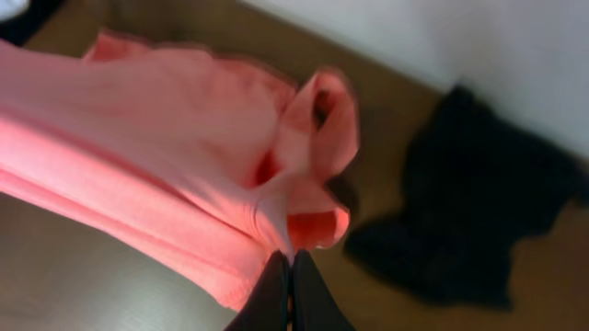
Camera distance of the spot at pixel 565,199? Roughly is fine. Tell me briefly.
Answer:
I'd estimate 0.41 metres.
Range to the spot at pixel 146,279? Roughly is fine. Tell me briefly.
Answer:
Close to 0.39 metres.
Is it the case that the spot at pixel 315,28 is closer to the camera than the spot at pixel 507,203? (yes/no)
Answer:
No.
